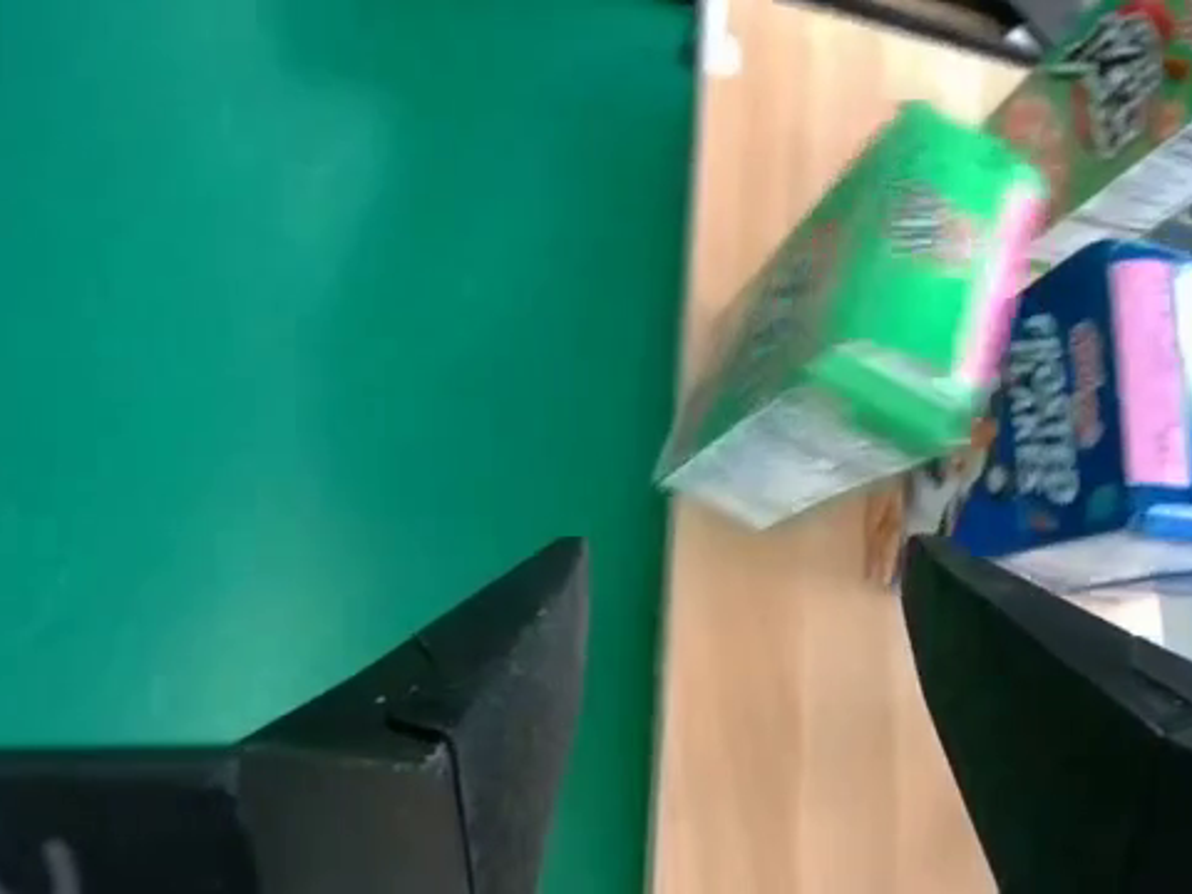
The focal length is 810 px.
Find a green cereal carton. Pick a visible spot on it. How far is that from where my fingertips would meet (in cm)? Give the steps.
Where the fingertips would meet: pixel (767, 583), depth ≈ 10.9 cm
Green cereal carton: pixel (838, 396), depth ≈ 16.3 cm
Ahead = object depth - fingertip depth = 16.3 - 10.9 = 5.4 cm
Right of the fingertips ≈ 1.9 cm
Down from the fingertips ≈ -2.8 cm
Total distance = sqrt(ahead^2 + right^2 + down^2) = sqrt(5.4^2 + 1.9^2 + (-2.8)^2) = 6.4 cm
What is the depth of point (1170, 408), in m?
0.175
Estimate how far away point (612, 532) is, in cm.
30.4
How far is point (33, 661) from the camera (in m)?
0.244
